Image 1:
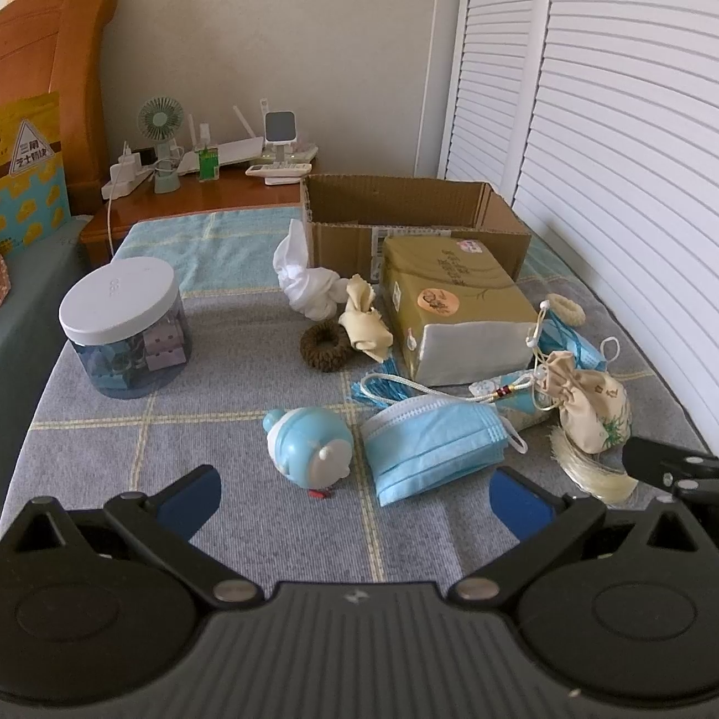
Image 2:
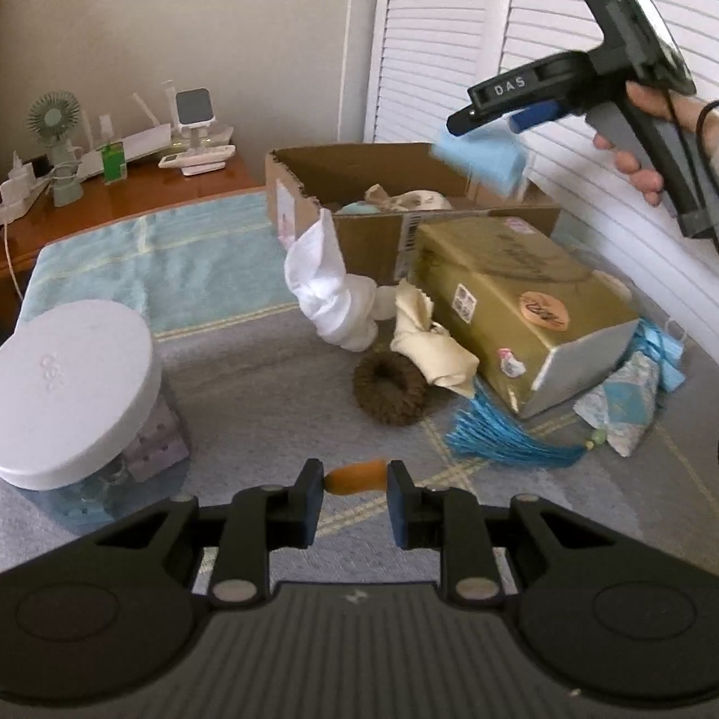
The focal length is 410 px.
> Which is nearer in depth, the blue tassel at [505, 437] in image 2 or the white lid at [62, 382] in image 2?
The white lid.
